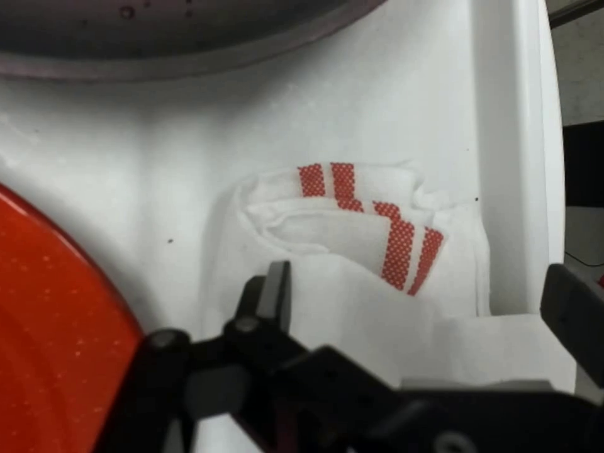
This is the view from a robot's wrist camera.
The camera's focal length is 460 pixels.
distance the tray at (507, 138) and the surface at (602, 70)
Answer:
approx. 140 centimeters
distance the surface at (268, 304) and the surface at (233, 206)
Answer:
approx. 7 centimeters
distance the surface at (14, 111) and the surface at (433, 33)
Answer:
approx. 19 centimeters
